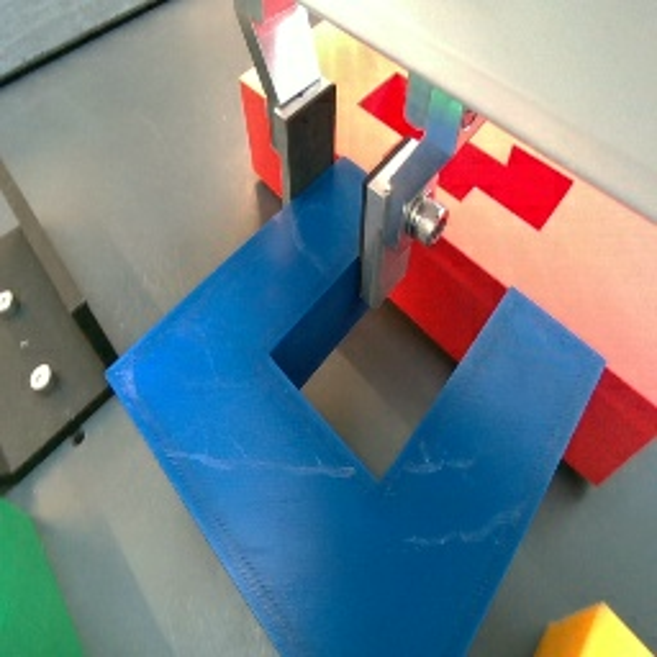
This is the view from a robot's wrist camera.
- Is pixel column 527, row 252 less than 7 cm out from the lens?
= no
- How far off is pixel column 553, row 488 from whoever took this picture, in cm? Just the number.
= 17.3
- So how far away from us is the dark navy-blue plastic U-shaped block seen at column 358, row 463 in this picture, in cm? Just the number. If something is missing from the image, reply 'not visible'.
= 9.8
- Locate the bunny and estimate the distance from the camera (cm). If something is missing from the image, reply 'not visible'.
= not visible
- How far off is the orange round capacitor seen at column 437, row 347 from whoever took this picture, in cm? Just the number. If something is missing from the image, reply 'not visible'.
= not visible
